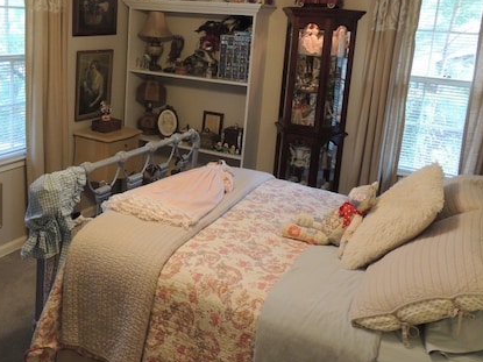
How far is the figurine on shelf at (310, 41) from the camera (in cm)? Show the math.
Endpoints: (310, 23), (310, 55)
Real size ≈ 23.4 cm
Size in pixels = 55 - 23 = 32 px
Focal length ≈ 500 px
Distance from the camera = focal length × real size / size in pixels = 500 × 23.4 / 32 = 365.6 cm
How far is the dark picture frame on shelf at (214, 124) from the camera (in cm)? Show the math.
Endpoints: (221, 112), (217, 137)
Real size ≈ 21.8 cm
Size in pixels = √((221 - 217)² + (137 - 112)²) = 25 px
Distance from the camera = focal length × real size / size in pixels = 500 × 21.8 / 25 = 436.0 cm
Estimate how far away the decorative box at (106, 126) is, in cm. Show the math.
Endpoints: (90, 125), (122, 124)
Real size ≈ 25.3 cm
Size in pixels = √((122 - 90)² + (125 - 124)²) = 32 px
Distance from the camera = focal length × real size / size in pixels = 500 × 25.3 / 32 = 395.3 cm
